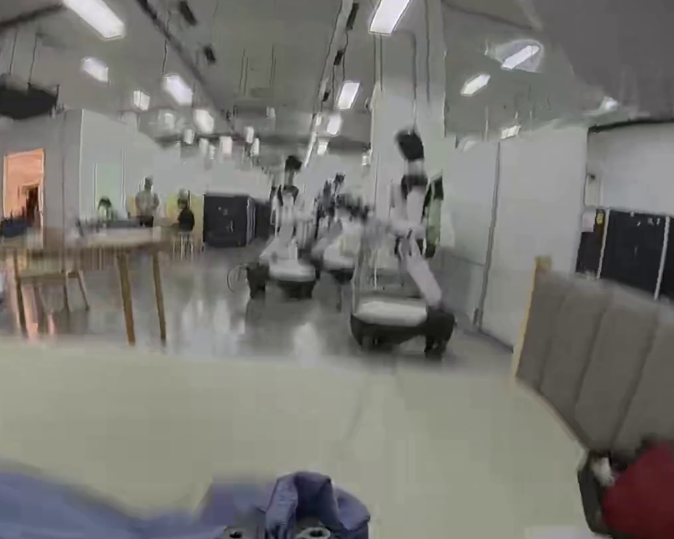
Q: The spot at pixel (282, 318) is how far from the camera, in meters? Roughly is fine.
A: 3.21 m
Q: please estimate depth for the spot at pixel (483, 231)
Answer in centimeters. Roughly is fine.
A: 332 cm
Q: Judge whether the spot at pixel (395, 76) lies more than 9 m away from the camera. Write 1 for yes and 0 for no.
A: 0
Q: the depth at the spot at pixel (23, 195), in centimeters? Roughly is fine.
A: 566 cm
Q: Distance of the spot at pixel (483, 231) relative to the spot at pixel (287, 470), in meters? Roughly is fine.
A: 3.20 m
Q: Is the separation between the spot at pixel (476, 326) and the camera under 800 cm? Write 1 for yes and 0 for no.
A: 1
